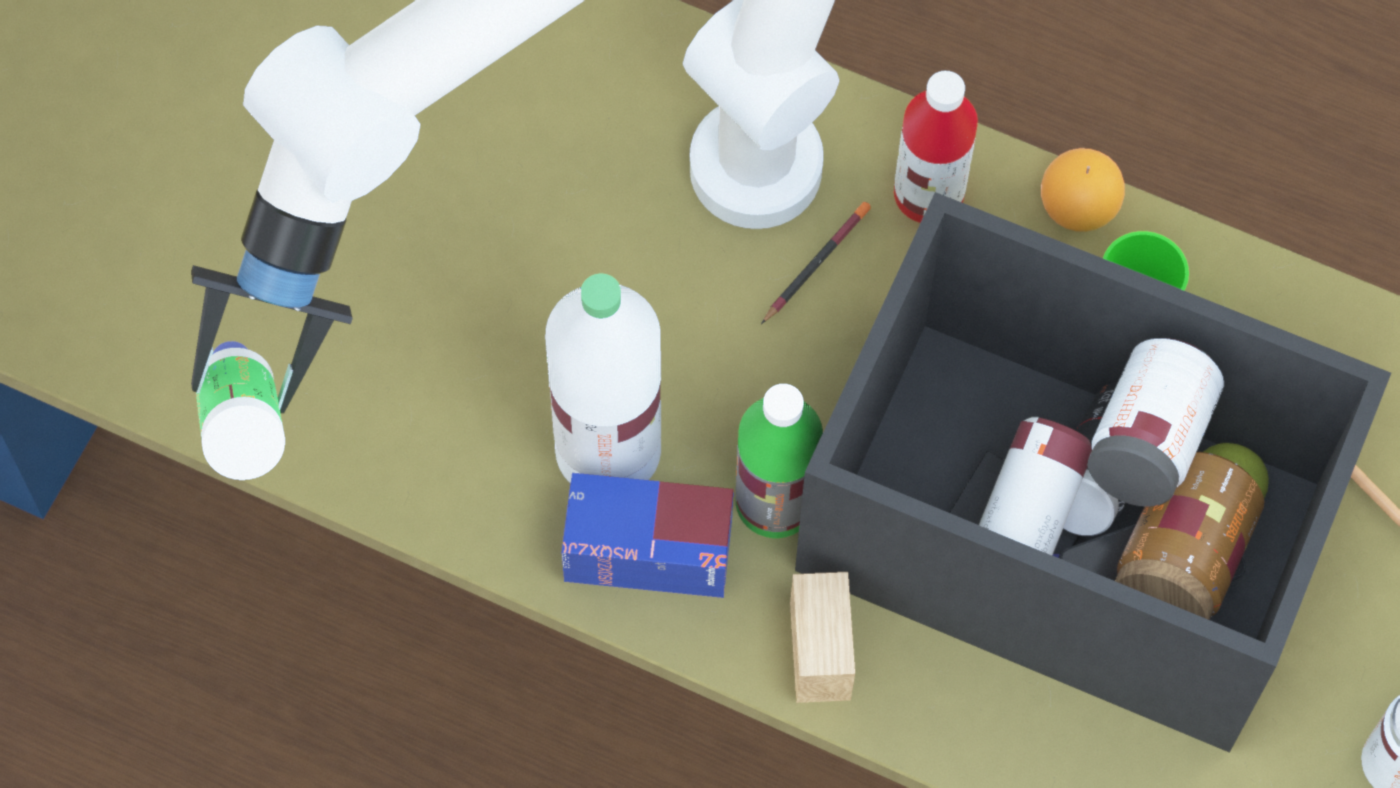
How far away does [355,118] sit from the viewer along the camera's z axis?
2.301m

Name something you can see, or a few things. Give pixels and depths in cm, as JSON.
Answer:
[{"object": "box", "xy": [647, 535], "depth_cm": 261.9}]

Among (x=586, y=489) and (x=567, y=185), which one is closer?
(x=586, y=489)

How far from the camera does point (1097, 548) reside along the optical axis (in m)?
2.604

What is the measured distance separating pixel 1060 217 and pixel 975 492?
258 mm

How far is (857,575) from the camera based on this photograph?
2.630m

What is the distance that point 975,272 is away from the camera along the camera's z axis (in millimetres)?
2637

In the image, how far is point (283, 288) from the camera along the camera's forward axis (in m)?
2.367

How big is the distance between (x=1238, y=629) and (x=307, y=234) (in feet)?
2.770

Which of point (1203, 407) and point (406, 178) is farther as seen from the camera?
point (406, 178)

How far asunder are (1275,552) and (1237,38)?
1.361 metres

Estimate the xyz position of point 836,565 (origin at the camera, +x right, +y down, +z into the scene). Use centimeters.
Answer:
(11.0, 13.8, 263.0)

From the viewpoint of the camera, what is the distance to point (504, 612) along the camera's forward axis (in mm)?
3629

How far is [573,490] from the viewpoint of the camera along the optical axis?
2.634 m

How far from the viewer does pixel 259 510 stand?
3.674 meters

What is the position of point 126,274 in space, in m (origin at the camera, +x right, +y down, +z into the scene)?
(-0.488, -0.102, 2.783)

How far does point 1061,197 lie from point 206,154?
2.415ft

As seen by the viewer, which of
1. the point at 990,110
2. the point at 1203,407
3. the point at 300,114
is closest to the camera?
the point at 300,114
